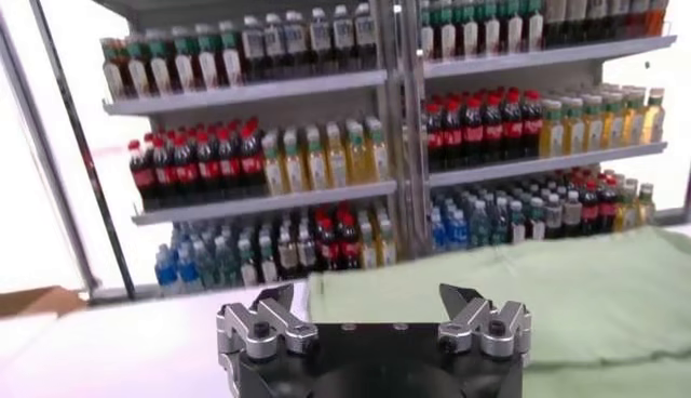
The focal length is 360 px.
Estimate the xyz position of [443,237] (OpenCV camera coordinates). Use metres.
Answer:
(0.350, 0.116, 1.277)

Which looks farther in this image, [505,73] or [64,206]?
[64,206]

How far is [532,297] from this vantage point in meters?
0.42

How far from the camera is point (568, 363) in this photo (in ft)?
1.04

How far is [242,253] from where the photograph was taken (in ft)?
4.07

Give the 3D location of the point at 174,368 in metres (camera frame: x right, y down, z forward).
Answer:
(-0.182, 0.173, 0.375)

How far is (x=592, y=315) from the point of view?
376 millimetres

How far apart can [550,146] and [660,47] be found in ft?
1.54

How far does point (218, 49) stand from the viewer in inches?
42.84

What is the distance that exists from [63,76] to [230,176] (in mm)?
509

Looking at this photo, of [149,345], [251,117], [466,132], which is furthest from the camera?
[251,117]

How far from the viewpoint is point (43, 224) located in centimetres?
178.2

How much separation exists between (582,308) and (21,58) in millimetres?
2202

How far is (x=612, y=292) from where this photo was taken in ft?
1.33

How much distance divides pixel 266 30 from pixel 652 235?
1.05m

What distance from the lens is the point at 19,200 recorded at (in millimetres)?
1741

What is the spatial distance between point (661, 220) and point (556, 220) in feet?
4.17

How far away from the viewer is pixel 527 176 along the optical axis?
1499mm

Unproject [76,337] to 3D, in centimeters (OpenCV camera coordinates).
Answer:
(-34.0, 16.7, 44.5)

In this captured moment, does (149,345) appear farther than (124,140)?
No

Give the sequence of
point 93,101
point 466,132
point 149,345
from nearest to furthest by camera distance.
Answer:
point 149,345 < point 466,132 < point 93,101

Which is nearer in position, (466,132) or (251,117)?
(466,132)

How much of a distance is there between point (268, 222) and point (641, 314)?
1.19 m
